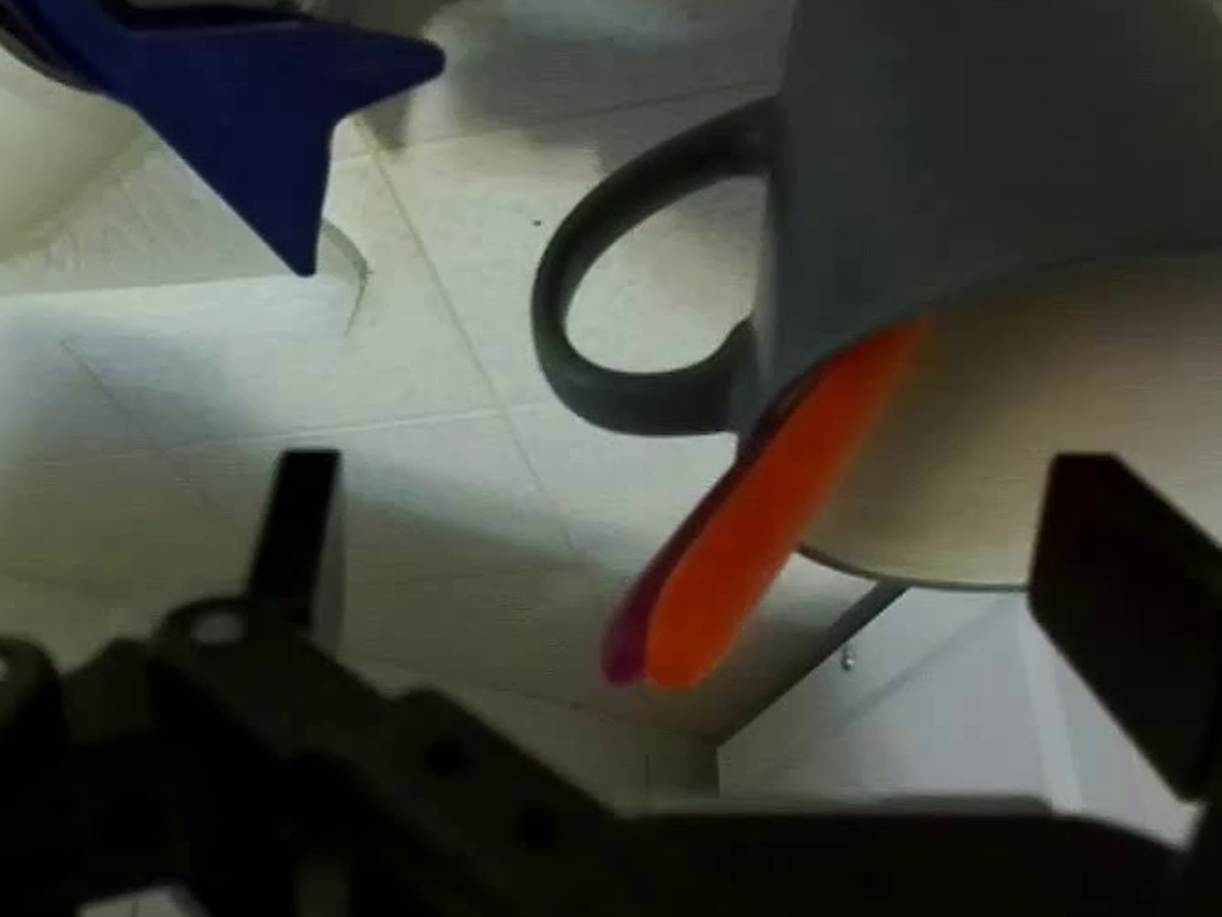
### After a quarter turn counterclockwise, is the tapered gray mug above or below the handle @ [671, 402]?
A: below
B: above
B

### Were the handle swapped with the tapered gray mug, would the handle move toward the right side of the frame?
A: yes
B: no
A

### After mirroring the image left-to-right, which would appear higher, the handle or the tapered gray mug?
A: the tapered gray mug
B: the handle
A

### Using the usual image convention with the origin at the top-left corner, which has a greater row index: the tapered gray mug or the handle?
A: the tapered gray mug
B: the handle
B

